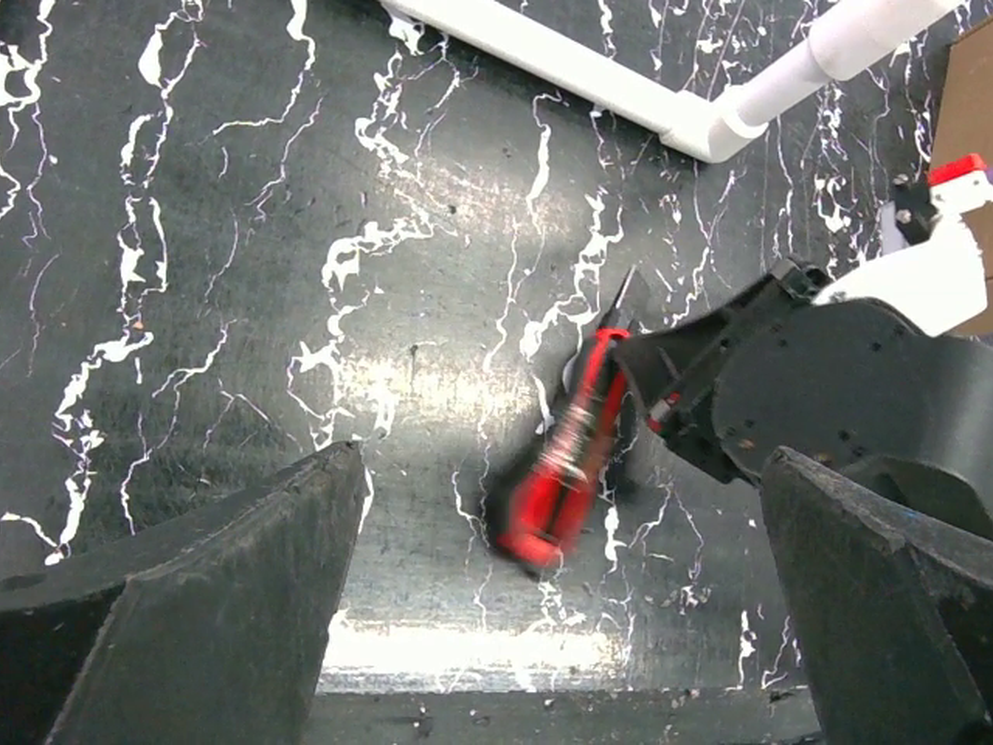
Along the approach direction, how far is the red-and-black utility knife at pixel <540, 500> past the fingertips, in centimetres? Looks like 8.1 centimetres.
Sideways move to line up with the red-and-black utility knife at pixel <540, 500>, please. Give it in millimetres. Maybe 12 millimetres left.
